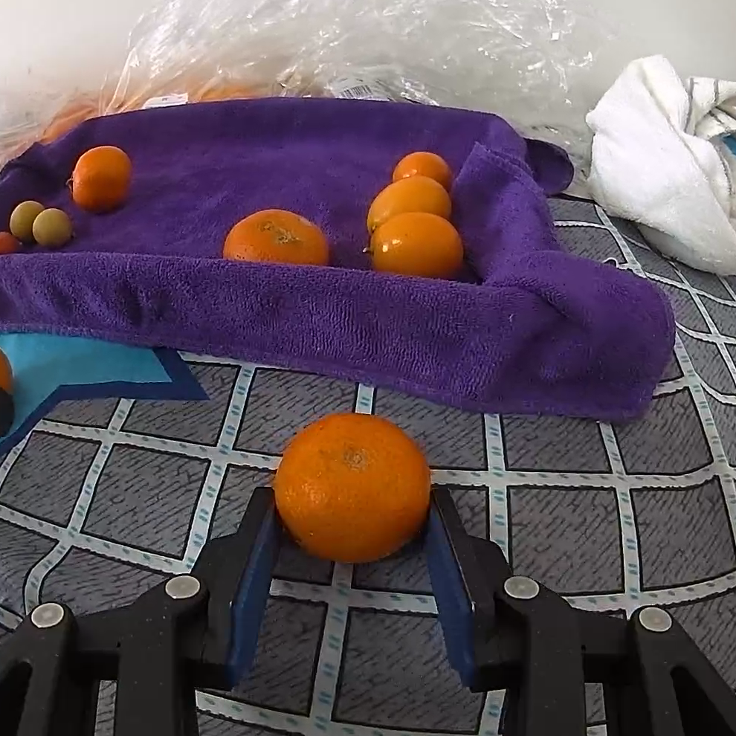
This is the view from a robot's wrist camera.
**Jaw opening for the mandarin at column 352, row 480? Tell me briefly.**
About 3.8 cm across.

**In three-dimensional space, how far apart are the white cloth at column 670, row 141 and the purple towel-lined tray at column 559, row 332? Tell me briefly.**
About 17.2 cm, straight-line.

